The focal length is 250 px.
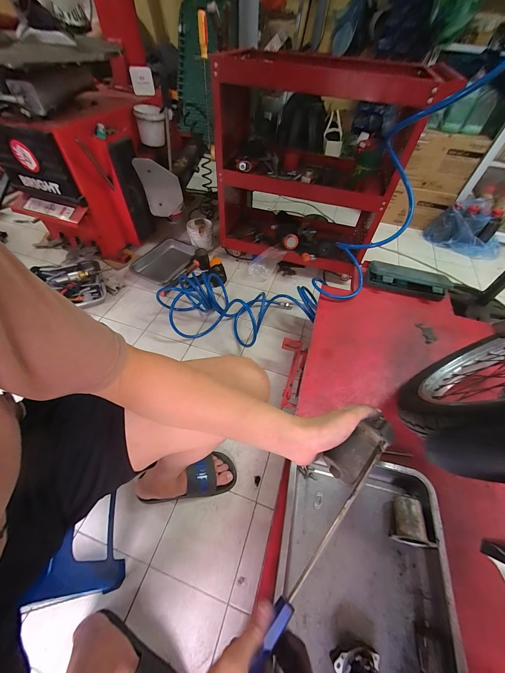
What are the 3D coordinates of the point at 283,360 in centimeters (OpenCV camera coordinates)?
(11.6, 9.0, 93.3)

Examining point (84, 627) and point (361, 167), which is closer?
point (84, 627)

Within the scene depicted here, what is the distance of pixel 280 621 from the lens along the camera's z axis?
0.251 metres

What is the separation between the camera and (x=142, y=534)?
623 millimetres

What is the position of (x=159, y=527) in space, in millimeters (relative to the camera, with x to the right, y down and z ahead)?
(-236, 487, 632)

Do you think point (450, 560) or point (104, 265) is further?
point (104, 265)

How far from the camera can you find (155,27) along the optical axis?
1.729 m

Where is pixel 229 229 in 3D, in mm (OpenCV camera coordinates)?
(-140, -647, 1498)

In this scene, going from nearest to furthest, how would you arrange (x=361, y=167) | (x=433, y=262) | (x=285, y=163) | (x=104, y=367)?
(x=104, y=367)
(x=361, y=167)
(x=285, y=163)
(x=433, y=262)

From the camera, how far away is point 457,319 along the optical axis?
88.6 centimetres

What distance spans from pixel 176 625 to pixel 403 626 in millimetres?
454

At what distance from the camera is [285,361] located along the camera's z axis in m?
0.928

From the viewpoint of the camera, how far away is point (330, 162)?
45.51 inches

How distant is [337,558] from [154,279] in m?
1.123

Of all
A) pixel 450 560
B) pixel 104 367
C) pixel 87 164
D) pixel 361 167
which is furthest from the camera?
pixel 361 167

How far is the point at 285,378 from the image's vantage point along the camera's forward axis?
896 millimetres

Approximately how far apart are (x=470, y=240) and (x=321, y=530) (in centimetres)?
172.4

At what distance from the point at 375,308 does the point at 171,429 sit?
0.779m

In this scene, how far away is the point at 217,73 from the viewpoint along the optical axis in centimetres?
74.6

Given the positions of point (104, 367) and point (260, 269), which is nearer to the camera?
point (104, 367)

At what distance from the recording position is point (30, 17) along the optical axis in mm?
699

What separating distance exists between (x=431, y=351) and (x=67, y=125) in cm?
137.2

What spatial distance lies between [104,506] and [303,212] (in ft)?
5.832
